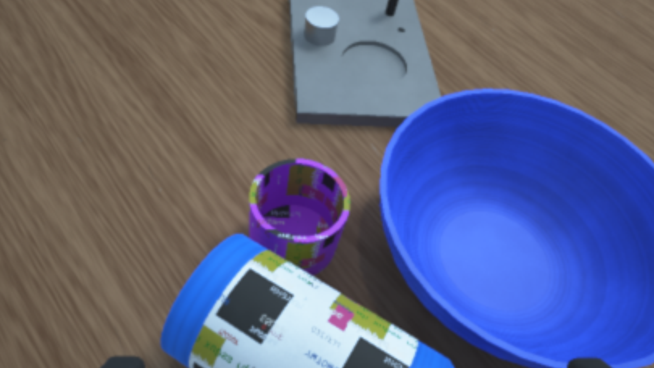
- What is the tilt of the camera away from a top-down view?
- Approx. 38°
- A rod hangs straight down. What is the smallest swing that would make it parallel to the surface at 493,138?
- Approx. 32°
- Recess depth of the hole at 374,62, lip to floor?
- Approx. 0.4 cm
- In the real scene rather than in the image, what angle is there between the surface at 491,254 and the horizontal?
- Approx. 0°
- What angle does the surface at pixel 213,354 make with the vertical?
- Approx. 35°
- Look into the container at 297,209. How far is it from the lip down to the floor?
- Approx. 3.9 cm
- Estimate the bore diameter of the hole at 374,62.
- Approx. 4.9 cm
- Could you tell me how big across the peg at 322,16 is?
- Approx. 2.4 cm
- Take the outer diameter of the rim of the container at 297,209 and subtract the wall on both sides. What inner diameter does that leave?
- Approx. 4.5 cm
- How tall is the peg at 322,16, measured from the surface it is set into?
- Approx. 1.6 cm
